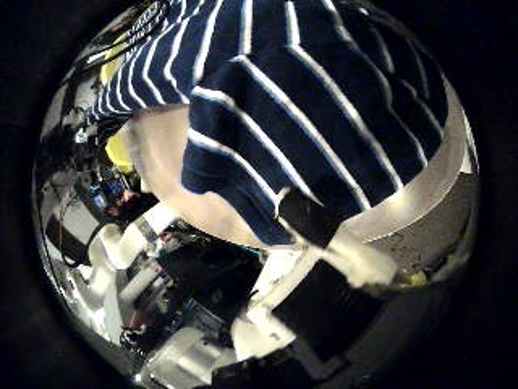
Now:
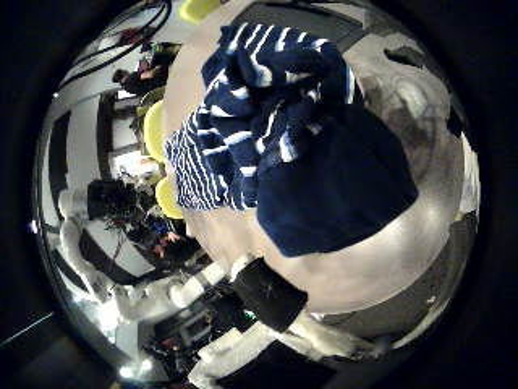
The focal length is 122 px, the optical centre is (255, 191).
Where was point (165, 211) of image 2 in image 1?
[113, 158]
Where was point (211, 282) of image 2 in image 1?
[155, 230]
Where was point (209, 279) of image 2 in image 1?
[153, 225]
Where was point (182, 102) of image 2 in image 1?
out of view
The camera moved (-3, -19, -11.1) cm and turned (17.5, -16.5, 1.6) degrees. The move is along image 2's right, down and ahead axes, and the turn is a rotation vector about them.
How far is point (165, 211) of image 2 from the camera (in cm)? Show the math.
Same point in image 1: (113, 158)
Lens distortion: too large to triangulate
Estimated depth ≈ 97.0 cm
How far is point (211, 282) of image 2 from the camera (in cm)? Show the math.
Same point in image 1: (155, 230)
Lens distortion: too large to triangulate
Estimated depth ≈ 48.6 cm
